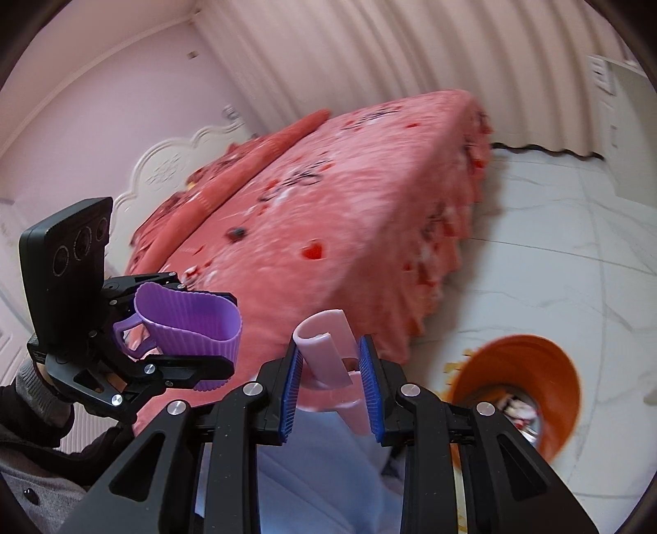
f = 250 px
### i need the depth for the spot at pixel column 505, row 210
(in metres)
I'd say 0.920 m.

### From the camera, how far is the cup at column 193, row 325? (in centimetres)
16.8 cm, roughly.

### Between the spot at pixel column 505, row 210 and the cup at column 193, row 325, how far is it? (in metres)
Roughly 1.231 m in a straight line.

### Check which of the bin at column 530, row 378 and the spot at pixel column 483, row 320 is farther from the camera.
The spot at pixel column 483, row 320 is further away.

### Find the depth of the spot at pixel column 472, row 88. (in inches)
The depth is 40.6 in.

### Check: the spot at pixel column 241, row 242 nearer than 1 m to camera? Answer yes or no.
Yes.

